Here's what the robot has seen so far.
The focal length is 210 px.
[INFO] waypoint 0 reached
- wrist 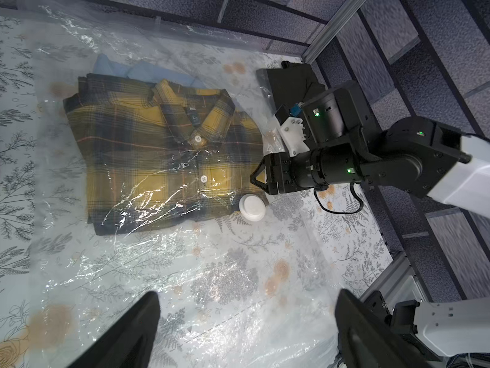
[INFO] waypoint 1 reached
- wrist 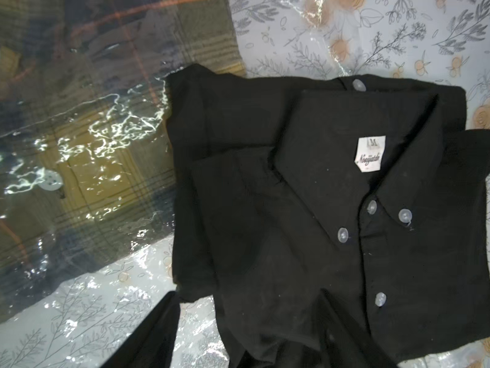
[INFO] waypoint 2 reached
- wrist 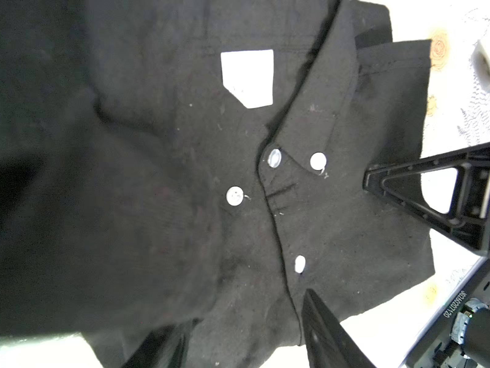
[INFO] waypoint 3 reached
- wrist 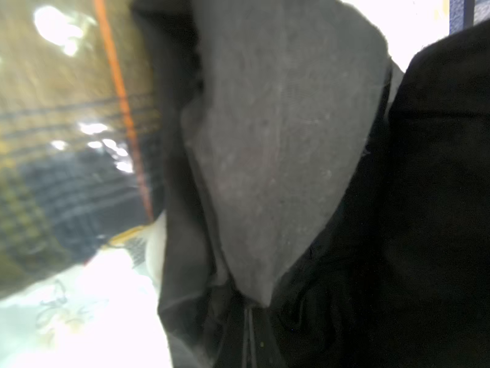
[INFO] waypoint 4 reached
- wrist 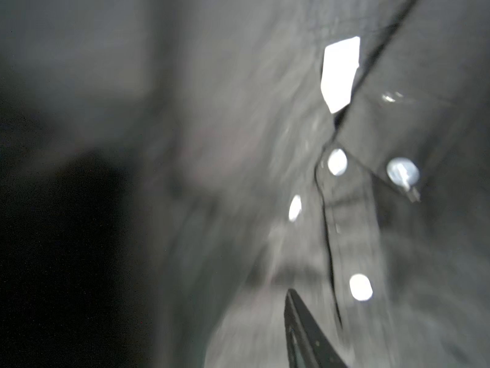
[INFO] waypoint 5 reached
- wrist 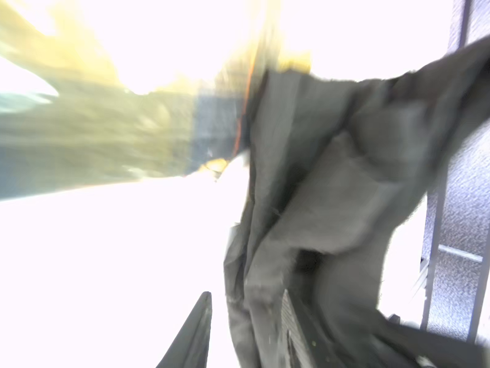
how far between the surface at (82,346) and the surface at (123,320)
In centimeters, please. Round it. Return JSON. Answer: {"estimate_cm": 2}
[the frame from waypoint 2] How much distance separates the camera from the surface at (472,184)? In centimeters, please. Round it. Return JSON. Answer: {"estimate_cm": 13}
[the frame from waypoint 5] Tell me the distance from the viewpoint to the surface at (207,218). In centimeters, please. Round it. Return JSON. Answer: {"estimate_cm": 14}
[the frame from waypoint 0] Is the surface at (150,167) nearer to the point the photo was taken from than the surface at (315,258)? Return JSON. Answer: {"estimate": true}
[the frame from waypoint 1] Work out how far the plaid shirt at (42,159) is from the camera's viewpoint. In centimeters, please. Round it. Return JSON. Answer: {"estimate_cm": 12}
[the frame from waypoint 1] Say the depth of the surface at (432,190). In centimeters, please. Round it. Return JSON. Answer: {"estimate_cm": 19}
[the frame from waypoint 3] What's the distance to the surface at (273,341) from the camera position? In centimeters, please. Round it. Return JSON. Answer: {"estimate_cm": 7}
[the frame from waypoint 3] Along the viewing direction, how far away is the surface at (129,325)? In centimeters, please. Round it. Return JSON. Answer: {"estimate_cm": 10}
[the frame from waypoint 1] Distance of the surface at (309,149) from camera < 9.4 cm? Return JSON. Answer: {"estimate": false}
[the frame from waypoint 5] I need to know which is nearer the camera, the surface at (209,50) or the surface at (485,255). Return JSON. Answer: {"estimate": "surface at (209,50)"}
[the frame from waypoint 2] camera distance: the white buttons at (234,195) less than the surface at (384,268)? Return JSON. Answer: {"estimate": true}
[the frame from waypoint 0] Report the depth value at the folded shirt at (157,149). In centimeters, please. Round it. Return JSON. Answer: {"estimate_cm": 33}
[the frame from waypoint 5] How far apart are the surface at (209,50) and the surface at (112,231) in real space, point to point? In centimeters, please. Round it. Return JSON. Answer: {"estimate_cm": 11}
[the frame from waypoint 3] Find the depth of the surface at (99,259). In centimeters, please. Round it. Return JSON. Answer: {"estimate_cm": 9}
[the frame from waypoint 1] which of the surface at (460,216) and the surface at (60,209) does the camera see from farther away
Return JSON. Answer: {"estimate": "surface at (460,216)"}
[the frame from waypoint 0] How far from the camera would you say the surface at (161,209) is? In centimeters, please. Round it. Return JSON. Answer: {"estimate_cm": 33}
